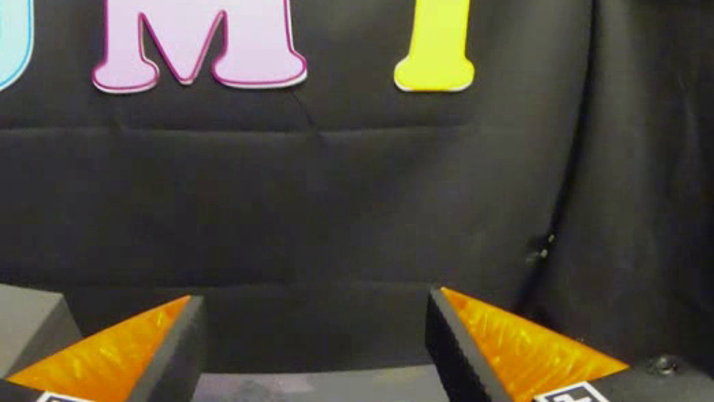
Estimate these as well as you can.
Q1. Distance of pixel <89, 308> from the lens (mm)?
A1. Approximately 766 mm.

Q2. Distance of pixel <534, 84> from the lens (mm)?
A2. Approximately 783 mm.

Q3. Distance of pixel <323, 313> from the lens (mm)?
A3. Approximately 875 mm.

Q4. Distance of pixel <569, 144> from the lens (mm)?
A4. Approximately 854 mm.

